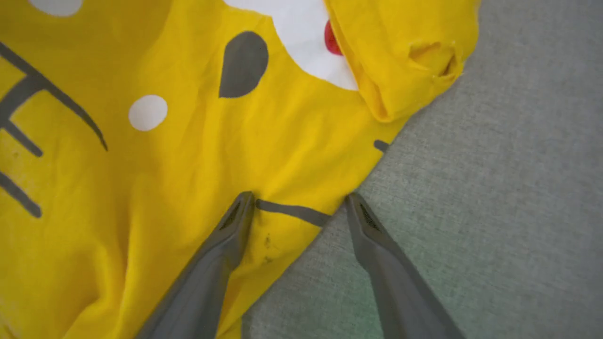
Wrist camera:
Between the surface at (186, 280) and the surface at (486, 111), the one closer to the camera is the surface at (186, 280).
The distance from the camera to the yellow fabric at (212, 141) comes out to 10.0 cm.
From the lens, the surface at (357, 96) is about 9.5 cm away.
